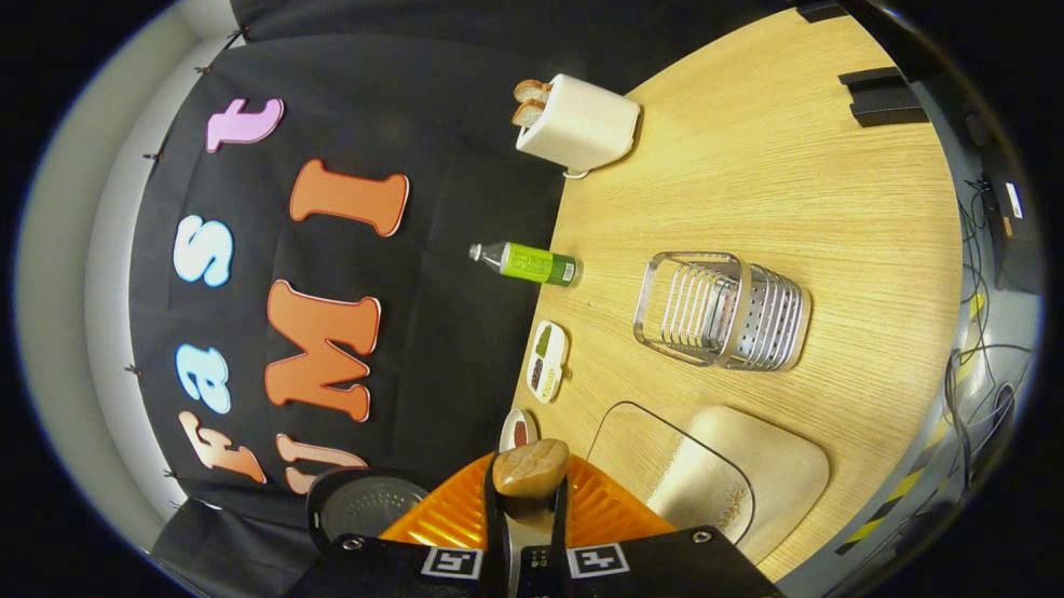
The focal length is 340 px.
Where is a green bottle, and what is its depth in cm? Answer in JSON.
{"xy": [529, 262], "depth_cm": 58.5}
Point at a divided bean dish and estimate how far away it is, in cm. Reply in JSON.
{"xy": [548, 362], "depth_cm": 66.9}
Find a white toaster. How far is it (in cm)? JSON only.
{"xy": [576, 123], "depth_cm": 43.7}
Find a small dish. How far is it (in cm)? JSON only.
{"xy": [518, 430], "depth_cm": 73.7}
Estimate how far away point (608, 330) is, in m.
0.510
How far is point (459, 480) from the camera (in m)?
0.111
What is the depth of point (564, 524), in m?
0.082
